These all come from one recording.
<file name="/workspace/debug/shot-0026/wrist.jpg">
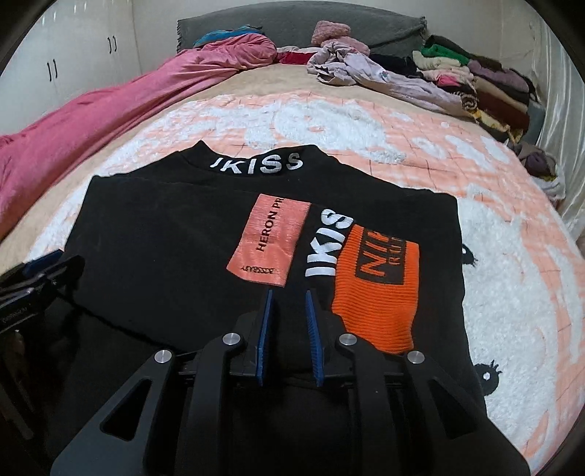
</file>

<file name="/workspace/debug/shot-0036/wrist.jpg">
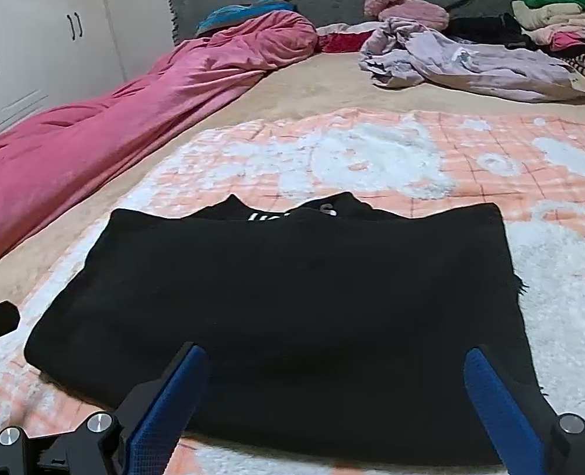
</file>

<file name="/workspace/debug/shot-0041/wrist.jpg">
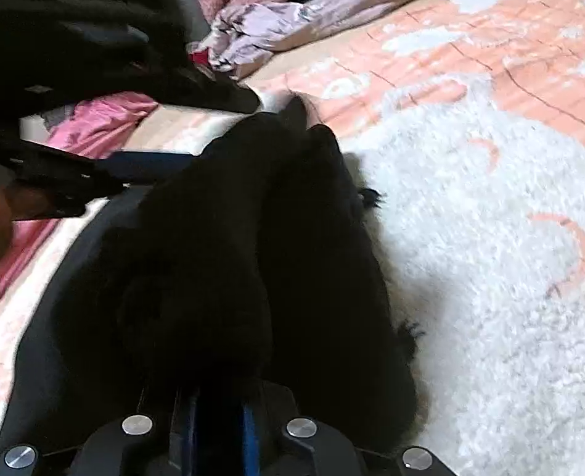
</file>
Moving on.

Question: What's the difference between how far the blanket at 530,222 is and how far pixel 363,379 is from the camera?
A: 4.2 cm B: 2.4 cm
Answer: B

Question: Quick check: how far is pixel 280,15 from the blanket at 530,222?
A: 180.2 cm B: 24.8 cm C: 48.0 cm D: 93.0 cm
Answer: D

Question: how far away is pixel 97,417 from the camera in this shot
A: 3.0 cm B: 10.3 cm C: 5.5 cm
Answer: B

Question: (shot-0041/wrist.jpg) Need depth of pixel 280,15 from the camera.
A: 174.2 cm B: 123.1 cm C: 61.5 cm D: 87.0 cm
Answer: D

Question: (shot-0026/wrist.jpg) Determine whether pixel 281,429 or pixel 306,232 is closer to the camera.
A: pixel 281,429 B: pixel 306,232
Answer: A

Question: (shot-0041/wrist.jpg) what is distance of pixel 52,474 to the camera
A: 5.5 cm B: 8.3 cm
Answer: A

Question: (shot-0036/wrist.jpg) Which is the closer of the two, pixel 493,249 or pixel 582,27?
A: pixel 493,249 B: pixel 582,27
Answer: A

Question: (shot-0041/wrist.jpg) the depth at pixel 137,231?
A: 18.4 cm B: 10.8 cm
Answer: B

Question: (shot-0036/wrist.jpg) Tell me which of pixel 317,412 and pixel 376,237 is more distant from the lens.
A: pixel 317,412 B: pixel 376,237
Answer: B

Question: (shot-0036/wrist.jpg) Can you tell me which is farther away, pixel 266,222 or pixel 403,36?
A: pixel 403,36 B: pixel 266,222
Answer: A

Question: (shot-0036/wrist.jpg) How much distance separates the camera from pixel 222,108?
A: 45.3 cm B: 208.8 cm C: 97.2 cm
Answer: C

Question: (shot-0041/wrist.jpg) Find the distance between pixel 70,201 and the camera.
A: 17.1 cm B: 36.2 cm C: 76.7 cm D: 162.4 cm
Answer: A

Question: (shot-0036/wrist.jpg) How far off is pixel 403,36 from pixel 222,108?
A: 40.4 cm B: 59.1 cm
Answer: B

